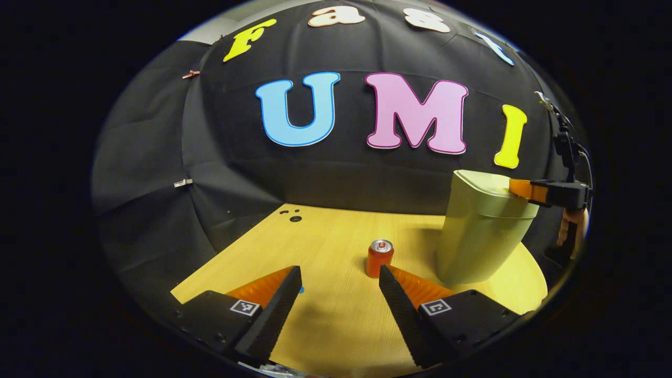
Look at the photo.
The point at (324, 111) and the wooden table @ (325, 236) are 50.0 cm apart.
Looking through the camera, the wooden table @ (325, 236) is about 57.6 cm away.
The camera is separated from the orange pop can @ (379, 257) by 34.7 cm.
